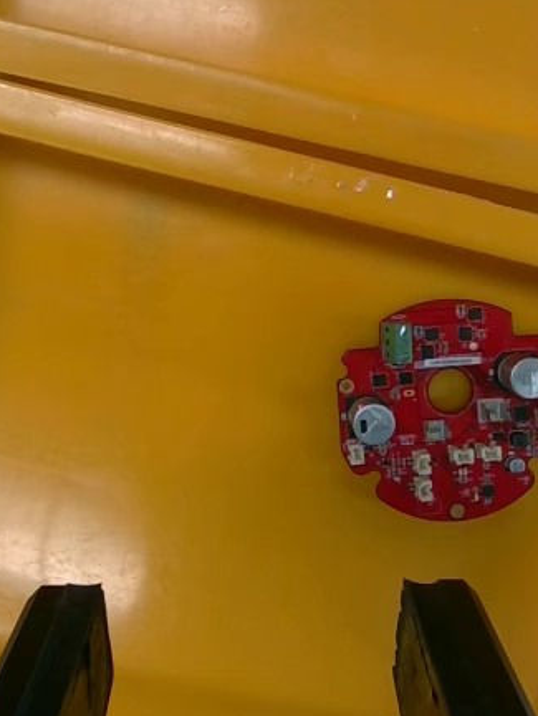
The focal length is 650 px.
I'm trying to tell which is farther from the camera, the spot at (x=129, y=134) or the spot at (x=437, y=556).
The spot at (x=437, y=556)
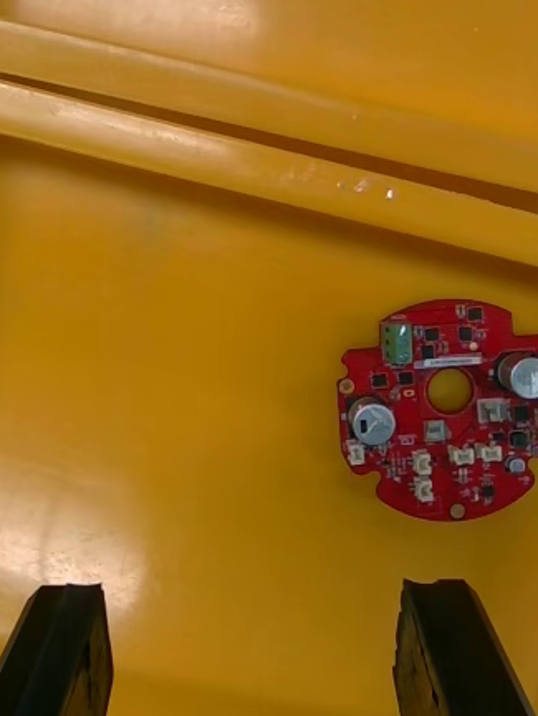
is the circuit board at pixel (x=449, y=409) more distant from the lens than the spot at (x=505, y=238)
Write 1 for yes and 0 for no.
1
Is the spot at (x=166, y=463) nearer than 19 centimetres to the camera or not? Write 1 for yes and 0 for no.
0
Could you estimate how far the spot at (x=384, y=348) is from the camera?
26.4 centimetres
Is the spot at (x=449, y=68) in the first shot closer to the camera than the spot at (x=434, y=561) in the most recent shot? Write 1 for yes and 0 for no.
1
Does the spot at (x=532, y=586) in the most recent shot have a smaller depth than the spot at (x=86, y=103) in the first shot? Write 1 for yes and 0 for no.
0
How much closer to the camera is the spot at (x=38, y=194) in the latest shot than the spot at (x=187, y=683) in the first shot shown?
6.6 centimetres
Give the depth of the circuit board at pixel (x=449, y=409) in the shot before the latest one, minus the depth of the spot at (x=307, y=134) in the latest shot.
9.0 centimetres
